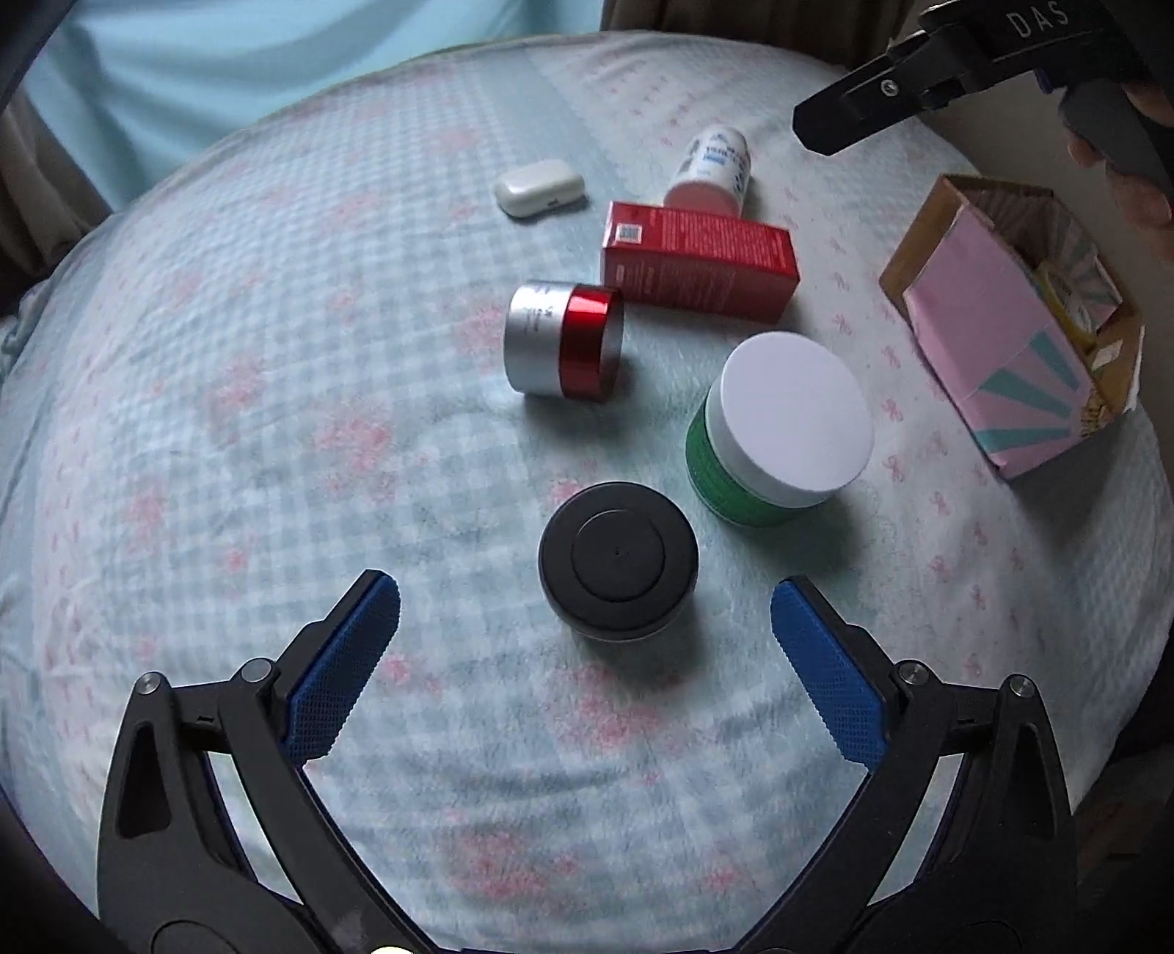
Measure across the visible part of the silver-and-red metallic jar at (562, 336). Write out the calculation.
Actual span ≈ 4.9 cm
Edges: (558, 397), (567, 283)
Apparent span = √((567 − 558)² + (397 − 283)²) = 114 px
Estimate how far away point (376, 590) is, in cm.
9.8
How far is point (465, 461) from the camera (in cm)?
19.5
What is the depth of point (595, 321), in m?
0.175
